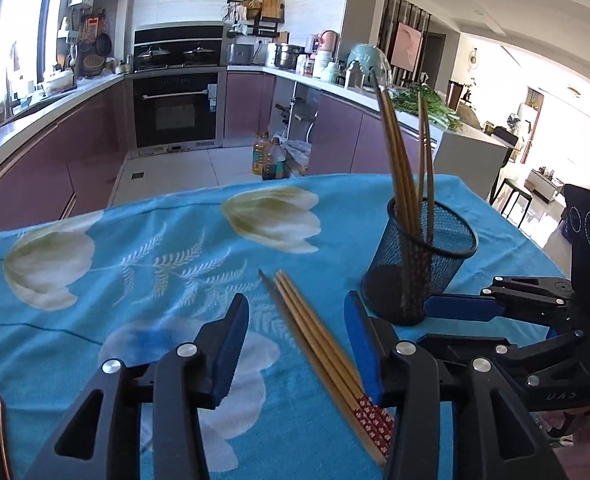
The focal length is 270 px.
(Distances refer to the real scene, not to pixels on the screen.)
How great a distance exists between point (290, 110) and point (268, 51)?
0.92 metres

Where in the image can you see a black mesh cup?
(422, 263)

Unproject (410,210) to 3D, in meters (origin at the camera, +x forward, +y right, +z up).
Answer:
(0.208, 0.098, 0.025)

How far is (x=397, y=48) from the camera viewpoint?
2.69 meters

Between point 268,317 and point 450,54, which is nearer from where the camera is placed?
point 268,317

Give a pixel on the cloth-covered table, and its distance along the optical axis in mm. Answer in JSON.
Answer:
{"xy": [78, 298], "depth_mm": 185}

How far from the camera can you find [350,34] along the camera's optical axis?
1.43 metres

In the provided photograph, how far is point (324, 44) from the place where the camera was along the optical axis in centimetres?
147.1

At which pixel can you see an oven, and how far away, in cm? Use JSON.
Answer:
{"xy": [177, 108], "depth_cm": 191.6}

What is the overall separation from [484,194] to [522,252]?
834mm

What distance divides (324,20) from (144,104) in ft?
5.30

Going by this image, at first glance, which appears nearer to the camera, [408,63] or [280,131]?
[280,131]

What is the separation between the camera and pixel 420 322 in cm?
22.7

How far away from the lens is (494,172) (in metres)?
0.94

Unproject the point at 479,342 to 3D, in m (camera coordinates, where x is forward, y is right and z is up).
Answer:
(0.104, 0.094, -0.053)

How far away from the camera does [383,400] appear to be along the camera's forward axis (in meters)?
0.06

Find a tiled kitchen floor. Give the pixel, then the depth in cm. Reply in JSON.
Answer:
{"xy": [190, 168], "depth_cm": 194.8}

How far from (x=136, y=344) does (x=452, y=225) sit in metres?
0.30

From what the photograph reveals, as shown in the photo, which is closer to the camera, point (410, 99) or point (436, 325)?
point (436, 325)

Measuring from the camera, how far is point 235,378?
6.81 inches

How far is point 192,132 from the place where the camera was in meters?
2.12
